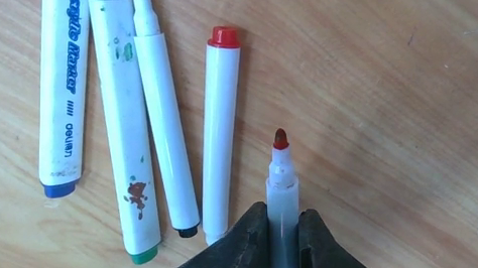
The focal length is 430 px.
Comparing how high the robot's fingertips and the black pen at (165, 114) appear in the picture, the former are lower.
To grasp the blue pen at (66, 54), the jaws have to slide left.
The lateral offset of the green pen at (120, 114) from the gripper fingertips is 5.1 centimeters left.
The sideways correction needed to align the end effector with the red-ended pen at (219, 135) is 2.0 centimeters left.
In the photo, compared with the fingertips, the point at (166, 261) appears lower.
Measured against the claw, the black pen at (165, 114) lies left.
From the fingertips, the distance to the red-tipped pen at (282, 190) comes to 2.8 centimeters.
